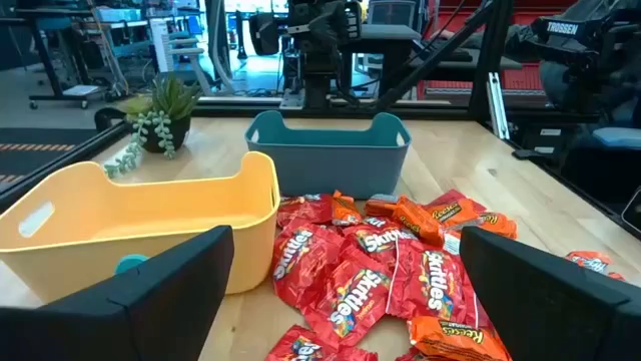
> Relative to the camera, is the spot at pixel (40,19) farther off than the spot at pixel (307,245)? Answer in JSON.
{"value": true}
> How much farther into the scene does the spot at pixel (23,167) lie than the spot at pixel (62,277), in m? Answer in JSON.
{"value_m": 1.82}
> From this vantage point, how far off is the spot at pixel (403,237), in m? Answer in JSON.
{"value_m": 0.31}
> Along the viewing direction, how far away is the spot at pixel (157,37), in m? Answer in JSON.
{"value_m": 3.04}
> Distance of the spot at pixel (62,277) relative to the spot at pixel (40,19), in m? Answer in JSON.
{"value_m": 4.19}
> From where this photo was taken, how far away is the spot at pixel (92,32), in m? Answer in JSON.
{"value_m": 3.25}
